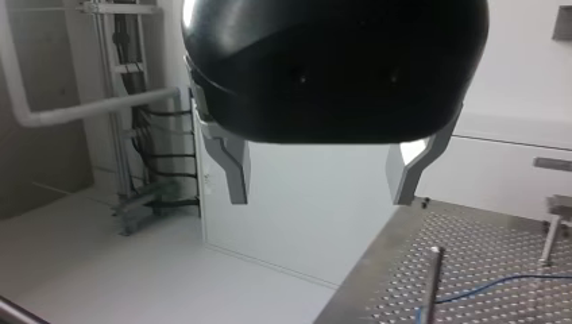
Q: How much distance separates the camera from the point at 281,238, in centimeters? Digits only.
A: 170.6
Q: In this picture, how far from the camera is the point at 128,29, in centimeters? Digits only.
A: 184.8
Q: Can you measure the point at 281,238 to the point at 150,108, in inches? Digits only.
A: 36.6
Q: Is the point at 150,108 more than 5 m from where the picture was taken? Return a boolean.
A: false
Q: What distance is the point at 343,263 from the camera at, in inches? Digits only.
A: 62.8
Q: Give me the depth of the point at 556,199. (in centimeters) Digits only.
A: 58.7
